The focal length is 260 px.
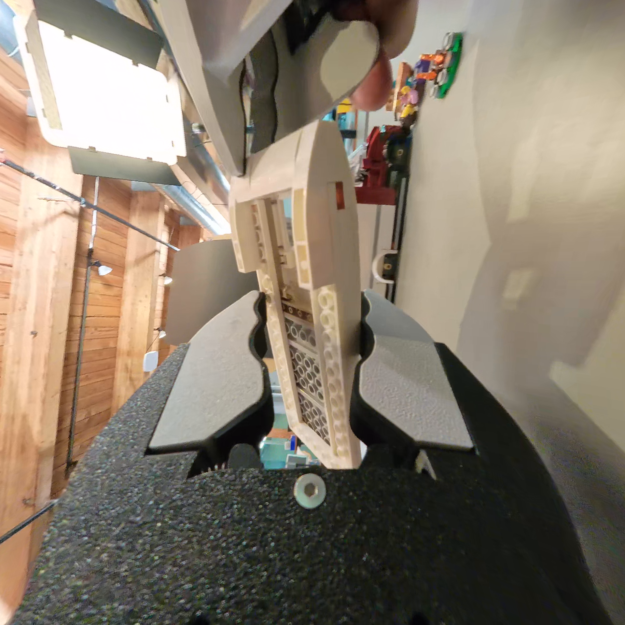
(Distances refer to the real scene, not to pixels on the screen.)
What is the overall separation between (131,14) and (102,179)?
80.03 inches

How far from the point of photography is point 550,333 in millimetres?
87

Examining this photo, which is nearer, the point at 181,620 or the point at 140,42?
the point at 181,620

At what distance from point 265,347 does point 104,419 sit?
426.7 cm

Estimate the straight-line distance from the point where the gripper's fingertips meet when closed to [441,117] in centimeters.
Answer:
15.8

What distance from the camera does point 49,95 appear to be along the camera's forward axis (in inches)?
20.57

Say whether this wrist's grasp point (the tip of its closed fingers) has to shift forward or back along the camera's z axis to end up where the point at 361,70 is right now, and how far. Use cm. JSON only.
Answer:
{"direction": "back", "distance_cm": 3.8}

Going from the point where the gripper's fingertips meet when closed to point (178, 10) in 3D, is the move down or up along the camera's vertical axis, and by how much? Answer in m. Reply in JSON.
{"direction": "up", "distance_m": 0.088}

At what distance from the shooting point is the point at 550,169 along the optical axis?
0.091m

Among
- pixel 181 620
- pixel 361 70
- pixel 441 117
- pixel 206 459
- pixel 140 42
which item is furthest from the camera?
pixel 140 42

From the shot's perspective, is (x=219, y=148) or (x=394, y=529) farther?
(x=219, y=148)

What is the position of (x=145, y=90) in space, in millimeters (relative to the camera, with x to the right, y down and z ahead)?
(-416, -554, 655)

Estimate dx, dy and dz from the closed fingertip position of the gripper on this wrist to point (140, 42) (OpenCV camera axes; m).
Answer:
(-0.396, -0.614, 0.462)

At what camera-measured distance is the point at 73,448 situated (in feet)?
9.378

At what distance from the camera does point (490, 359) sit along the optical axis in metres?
0.115

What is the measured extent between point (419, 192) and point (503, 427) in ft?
0.645

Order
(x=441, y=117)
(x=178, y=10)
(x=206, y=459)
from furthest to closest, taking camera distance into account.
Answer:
(x=441, y=117)
(x=178, y=10)
(x=206, y=459)

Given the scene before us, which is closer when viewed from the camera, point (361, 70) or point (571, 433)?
point (571, 433)

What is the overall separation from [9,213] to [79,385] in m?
1.781

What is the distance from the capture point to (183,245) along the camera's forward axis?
4660 millimetres

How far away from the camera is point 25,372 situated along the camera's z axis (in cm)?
215.0

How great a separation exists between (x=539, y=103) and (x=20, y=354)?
3.258 m

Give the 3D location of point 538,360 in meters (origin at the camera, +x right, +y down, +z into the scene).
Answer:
(0.078, 0.017, 0.091)

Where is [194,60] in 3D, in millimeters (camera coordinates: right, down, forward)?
(-40, -86, 89)

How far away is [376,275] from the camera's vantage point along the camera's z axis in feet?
0.834

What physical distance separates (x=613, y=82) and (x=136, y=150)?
86.7 cm

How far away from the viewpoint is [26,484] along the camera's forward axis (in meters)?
2.108
